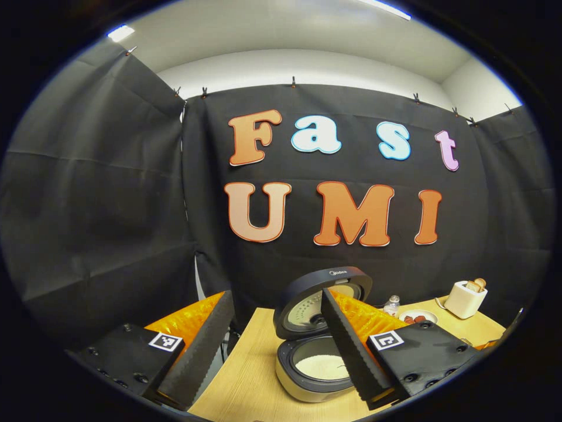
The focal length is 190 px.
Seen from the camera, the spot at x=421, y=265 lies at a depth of 74.1 cm.
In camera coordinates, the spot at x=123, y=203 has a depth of 49.7 cm.
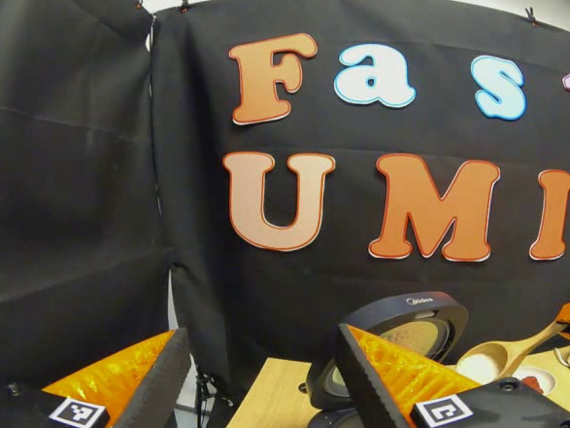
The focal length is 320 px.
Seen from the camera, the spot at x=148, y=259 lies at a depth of 84.3 cm.
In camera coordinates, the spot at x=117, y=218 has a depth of 74.6 cm.
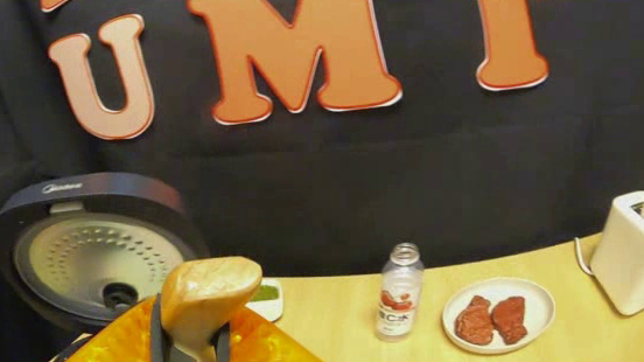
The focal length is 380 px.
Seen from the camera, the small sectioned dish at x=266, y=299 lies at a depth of 71.6 cm.
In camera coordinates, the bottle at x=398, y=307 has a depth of 54.5 cm.
